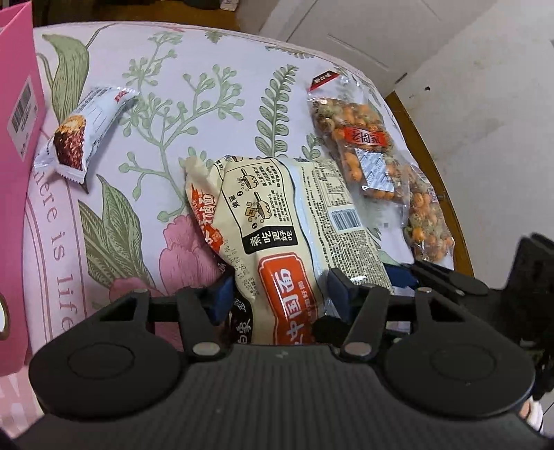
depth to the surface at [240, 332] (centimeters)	13.5
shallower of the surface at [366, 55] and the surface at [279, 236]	surface at [279, 236]
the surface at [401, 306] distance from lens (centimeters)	8.6
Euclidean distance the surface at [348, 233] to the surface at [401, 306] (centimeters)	9.8
